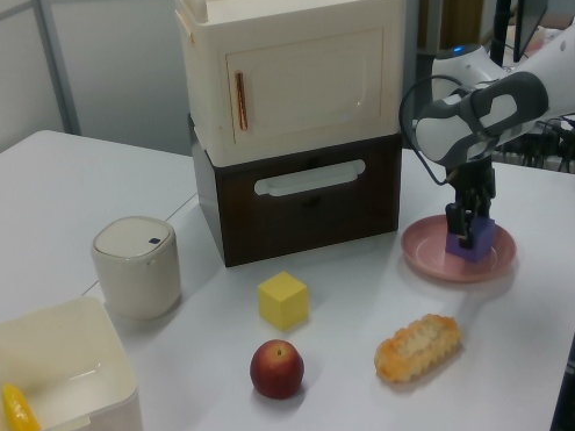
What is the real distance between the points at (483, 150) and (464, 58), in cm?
14.6
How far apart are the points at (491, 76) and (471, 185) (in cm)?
20.7
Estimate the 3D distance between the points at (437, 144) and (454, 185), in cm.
20.5
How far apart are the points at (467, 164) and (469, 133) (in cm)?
22.4
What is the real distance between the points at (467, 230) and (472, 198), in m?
0.057
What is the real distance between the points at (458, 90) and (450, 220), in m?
0.232
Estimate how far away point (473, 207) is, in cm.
120.7
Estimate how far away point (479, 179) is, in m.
1.172
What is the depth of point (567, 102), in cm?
83.2
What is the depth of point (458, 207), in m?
1.180
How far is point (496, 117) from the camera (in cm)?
90.2
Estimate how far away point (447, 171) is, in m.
1.199
